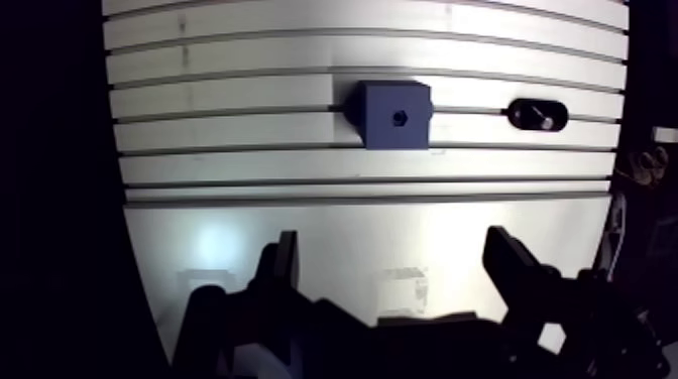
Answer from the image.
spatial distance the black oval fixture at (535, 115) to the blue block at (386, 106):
23.0 cm.
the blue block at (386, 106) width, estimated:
7.8 cm.
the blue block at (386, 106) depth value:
42.2 cm.
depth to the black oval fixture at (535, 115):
47.4 cm.
